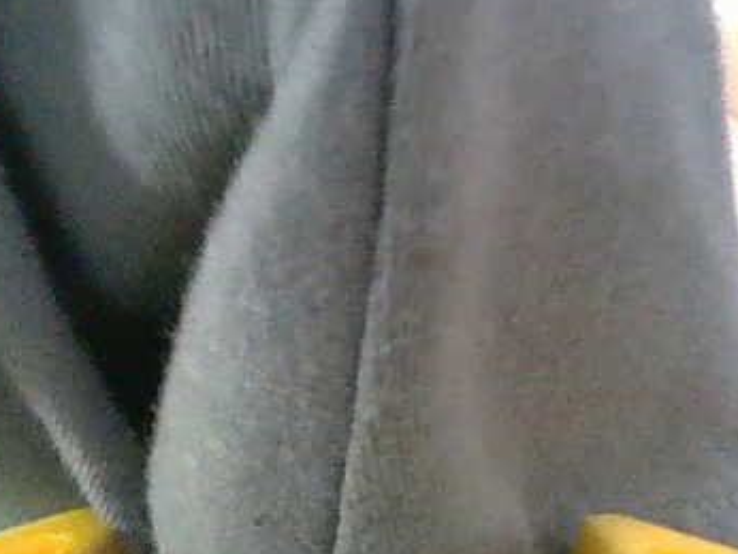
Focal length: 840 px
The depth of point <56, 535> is 8.3 cm.
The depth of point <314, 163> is 6.1 cm.
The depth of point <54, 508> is 9.4 cm.
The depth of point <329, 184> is 6.2 cm.
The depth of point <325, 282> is 6.4 cm.
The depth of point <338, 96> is 5.9 cm.
